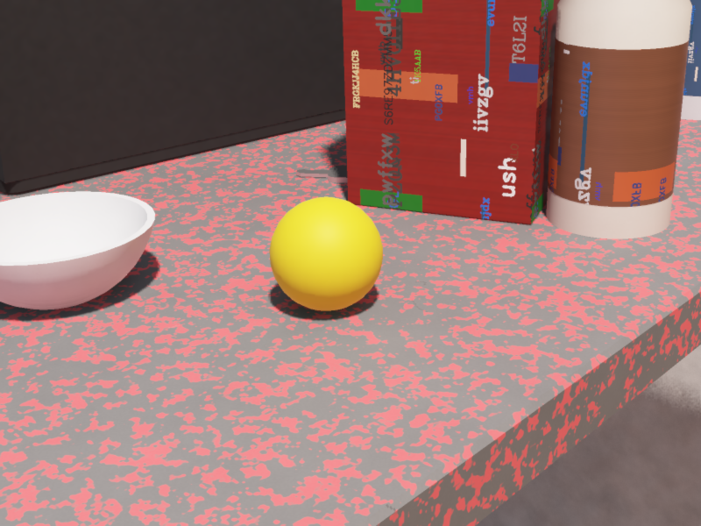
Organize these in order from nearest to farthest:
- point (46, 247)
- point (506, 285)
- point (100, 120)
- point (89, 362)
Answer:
point (89, 362), point (506, 285), point (46, 247), point (100, 120)

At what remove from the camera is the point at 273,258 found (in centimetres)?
36.4

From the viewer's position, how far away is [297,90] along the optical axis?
0.608 meters

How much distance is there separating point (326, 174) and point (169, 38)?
0.114 meters

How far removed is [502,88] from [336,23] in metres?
0.198

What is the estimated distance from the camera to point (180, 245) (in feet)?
1.462

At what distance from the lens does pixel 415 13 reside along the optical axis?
441 millimetres

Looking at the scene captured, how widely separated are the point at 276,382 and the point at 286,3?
12.42 inches

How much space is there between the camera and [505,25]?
1.401 ft

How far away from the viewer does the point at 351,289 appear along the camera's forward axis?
1.180ft

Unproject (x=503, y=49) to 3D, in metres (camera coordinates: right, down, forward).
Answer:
(0.067, -0.093, 0.431)

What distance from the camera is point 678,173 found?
0.523 metres

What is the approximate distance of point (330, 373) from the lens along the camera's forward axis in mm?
333

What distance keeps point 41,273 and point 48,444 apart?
0.268 ft

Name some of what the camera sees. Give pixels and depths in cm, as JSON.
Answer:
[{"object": "laptop", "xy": [158, 81], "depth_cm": 54.4}]

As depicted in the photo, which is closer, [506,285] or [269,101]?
[506,285]

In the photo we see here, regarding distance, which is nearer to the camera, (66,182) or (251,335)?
(251,335)

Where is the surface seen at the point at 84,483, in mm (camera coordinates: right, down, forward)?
(-75, 62, 278)
